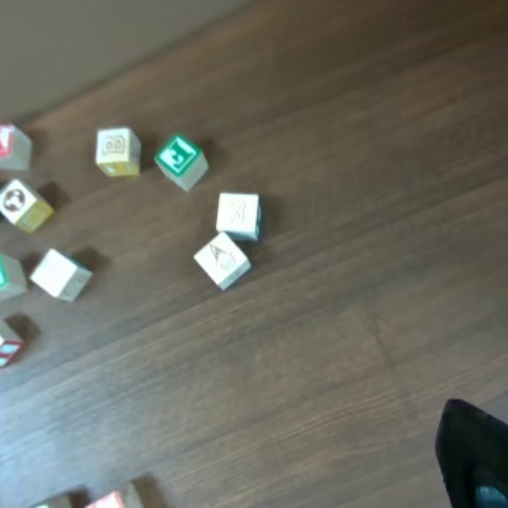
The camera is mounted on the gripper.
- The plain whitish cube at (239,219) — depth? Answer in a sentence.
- The range from the camera to the plain whitish cube at (239,219) is 0.351 meters.
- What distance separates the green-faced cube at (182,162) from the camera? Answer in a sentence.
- From where the picture was taken, the green-faced cube at (182,162) is about 0.370 meters away.
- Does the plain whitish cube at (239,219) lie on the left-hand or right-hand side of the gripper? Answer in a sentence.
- Relative to the gripper, the plain whitish cube at (239,219) is on the right.
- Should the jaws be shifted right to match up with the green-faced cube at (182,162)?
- No.
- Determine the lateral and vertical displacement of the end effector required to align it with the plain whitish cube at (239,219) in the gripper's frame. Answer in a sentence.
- In the gripper's own frame, pointing the fingers straight at the plain whitish cube at (239,219) calls for a shift of 0.015 meters right and 0.051 meters down.
